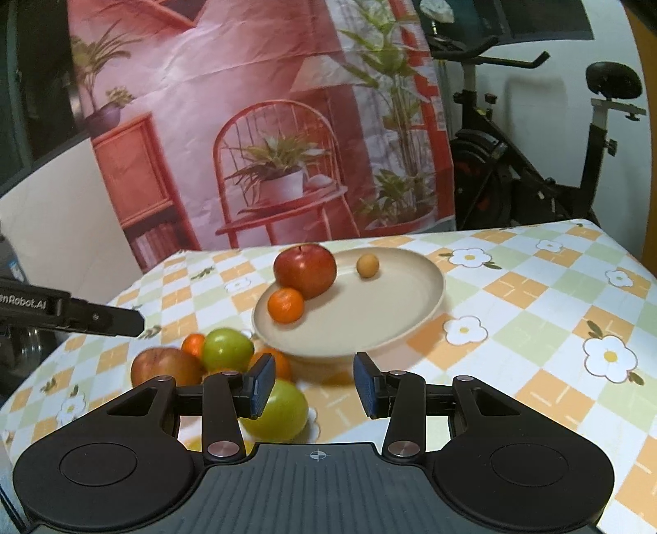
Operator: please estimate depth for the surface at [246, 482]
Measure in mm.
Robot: 45
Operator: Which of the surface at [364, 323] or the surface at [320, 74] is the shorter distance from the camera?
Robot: surface at [364, 323]
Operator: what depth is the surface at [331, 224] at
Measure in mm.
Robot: 1063
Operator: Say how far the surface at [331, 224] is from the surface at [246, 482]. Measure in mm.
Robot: 1051
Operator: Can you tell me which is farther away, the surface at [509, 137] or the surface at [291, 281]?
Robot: surface at [509, 137]
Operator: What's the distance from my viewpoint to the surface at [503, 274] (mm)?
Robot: 302
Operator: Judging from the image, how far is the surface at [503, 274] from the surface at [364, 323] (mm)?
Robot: 173
